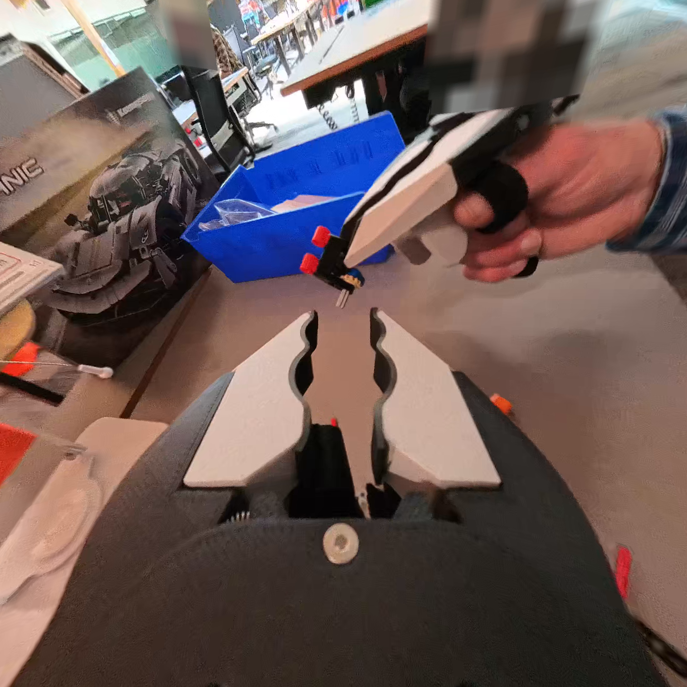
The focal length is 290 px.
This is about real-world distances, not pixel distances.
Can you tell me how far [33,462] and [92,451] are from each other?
0.118 metres

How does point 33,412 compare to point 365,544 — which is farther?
point 33,412

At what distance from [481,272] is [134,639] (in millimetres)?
234

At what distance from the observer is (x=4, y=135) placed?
47.3cm

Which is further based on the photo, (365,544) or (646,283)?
(646,283)

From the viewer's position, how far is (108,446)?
1.154 feet

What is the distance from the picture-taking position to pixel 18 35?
3819 millimetres

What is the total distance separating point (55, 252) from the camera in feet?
1.228

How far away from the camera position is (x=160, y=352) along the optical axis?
44.0cm

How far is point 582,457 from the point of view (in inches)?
7.68

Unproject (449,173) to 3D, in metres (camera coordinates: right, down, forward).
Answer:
(0.049, -0.078, 0.133)

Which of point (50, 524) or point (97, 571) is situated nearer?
point (97, 571)

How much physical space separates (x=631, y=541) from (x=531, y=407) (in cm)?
8.9

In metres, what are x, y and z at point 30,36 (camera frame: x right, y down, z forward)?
(-4.224, -4.142, 3.886)

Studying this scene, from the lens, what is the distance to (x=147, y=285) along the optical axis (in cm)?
47.2

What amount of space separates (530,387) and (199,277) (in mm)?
547

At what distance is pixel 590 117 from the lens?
1650 millimetres
